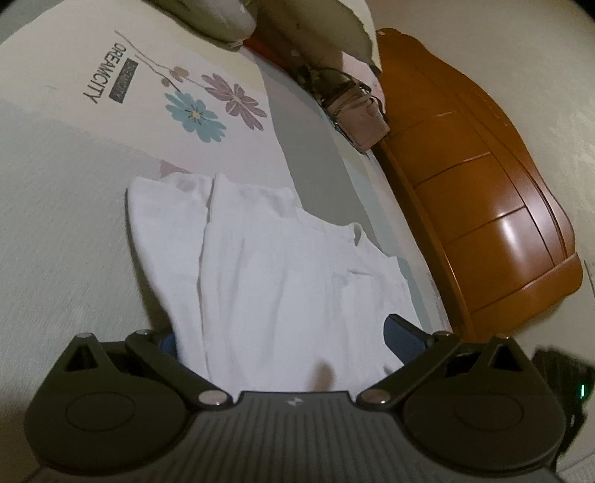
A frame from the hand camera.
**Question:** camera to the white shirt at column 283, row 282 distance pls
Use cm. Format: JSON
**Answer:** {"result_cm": 19.4}

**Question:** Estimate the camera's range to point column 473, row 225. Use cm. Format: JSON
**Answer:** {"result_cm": 82.6}

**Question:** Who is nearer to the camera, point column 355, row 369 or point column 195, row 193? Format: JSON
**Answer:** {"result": "point column 195, row 193"}

